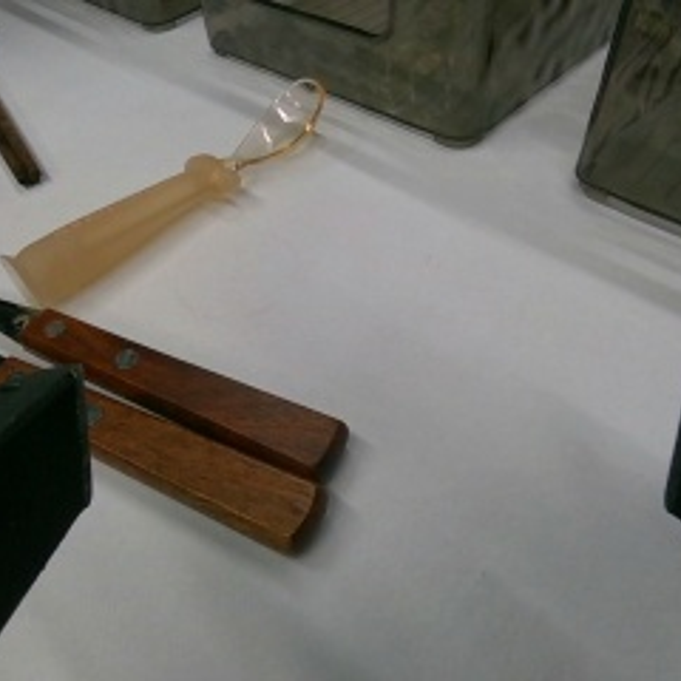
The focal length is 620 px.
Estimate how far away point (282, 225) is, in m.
0.204
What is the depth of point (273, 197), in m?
0.215
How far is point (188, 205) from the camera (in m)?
0.210
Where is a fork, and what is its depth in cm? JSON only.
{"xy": [276, 429], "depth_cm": 14.3}
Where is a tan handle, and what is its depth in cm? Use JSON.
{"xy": [253, 497], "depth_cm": 13.2}
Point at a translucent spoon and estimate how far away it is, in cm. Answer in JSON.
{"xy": [66, 262], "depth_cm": 18.8}
